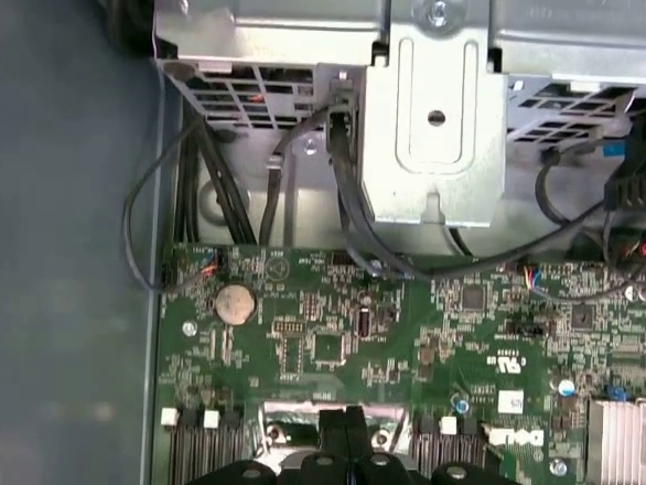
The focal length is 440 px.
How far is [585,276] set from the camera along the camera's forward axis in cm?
22.9

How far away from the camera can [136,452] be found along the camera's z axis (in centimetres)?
20.9

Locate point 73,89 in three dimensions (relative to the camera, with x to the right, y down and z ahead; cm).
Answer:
(-8.4, -5.1, 14.5)

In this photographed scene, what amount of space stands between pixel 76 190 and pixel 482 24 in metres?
0.150

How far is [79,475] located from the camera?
0.158 meters

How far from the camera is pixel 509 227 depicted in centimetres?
24.3

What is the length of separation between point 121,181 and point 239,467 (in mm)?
131

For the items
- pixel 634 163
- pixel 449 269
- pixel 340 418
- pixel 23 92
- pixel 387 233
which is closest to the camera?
pixel 23 92

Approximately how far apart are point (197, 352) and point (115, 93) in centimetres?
12.9

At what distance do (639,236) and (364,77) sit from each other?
17.8cm

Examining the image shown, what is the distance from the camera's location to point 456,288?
228mm

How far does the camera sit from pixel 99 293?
0.169 metres

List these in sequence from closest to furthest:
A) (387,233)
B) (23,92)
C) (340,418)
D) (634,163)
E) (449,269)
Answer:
1. (23,92)
2. (340,418)
3. (634,163)
4. (449,269)
5. (387,233)

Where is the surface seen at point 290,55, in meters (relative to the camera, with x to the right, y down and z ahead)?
(-0.011, -0.064, 0.150)

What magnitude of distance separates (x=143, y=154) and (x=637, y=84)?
0.202 m

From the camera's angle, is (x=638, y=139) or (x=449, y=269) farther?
(x=449, y=269)

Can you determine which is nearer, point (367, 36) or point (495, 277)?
point (367, 36)

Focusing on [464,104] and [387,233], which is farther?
[387,233]

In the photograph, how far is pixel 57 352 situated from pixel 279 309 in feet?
0.351

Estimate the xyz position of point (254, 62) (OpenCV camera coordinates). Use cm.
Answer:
(-2.4, -6.3, 15.2)

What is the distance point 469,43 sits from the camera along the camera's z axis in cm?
14.8

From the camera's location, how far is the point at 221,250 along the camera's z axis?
0.212 meters

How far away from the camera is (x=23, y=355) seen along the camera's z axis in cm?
12.5
